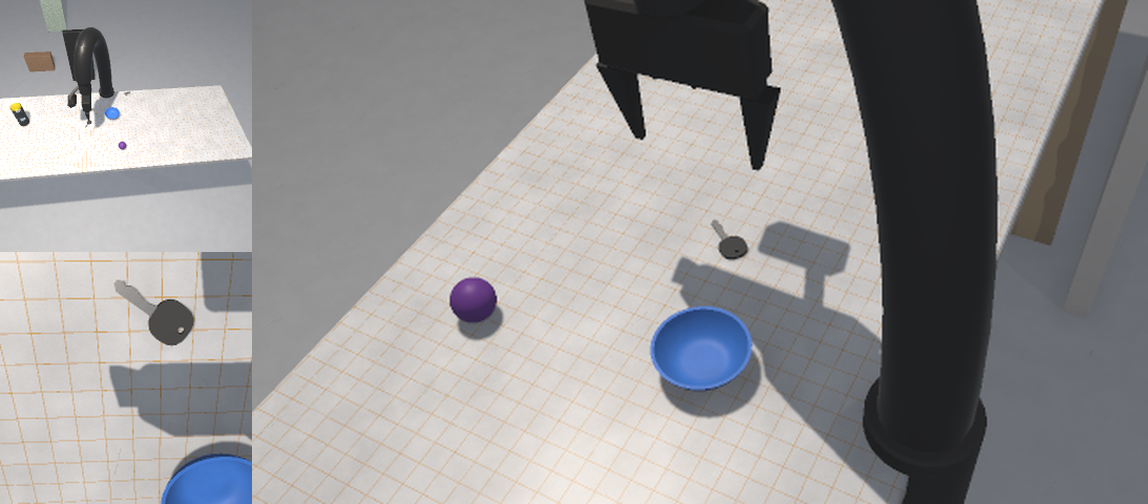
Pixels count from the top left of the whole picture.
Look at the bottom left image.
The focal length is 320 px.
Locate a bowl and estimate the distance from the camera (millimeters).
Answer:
(216, 497), 249 millimeters

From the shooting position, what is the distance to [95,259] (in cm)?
18.5

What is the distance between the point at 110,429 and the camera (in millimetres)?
228

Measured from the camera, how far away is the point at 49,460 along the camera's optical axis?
0.24m

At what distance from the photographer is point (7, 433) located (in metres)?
0.23

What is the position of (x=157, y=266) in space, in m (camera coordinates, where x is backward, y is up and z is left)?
(-0.185, 0.061, -0.018)

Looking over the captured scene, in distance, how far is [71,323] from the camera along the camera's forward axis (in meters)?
0.20

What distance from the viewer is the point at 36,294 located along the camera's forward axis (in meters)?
0.19

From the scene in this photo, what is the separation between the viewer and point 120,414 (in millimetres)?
223

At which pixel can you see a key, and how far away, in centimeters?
[160, 315], 19.2 centimeters

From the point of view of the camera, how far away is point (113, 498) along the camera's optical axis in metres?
0.26

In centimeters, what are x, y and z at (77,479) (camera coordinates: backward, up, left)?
(-24.7, -7.9, 3.8)
